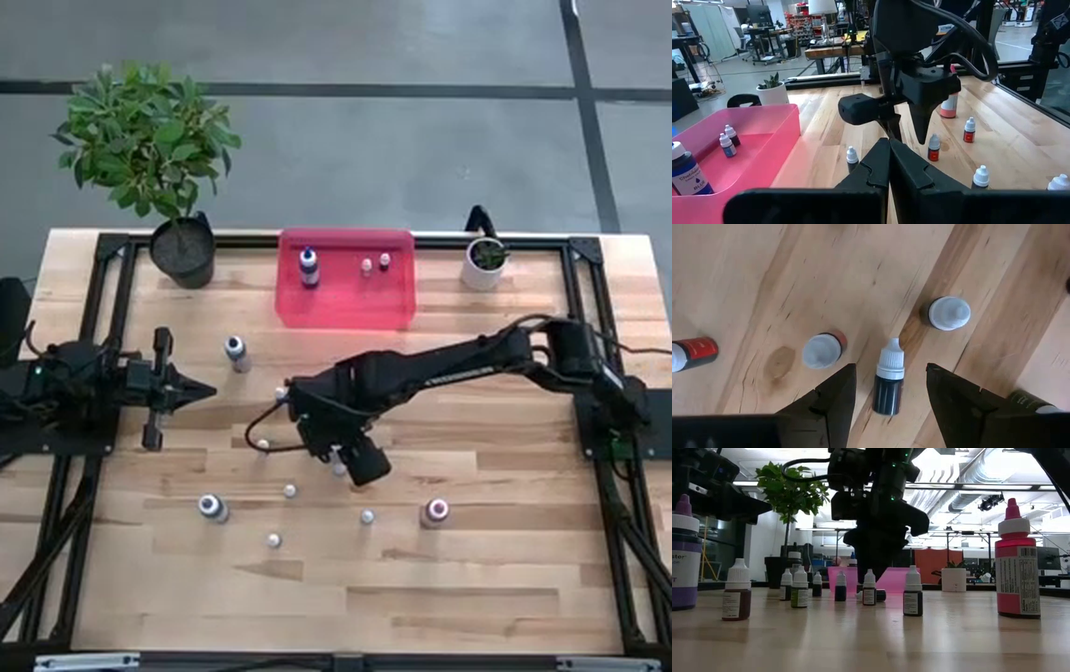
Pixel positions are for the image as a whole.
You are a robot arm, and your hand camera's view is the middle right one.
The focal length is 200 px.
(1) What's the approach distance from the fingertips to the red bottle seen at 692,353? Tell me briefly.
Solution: 1.3cm.
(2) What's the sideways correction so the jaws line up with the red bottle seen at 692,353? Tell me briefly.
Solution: 12.1cm to the left, more or less.
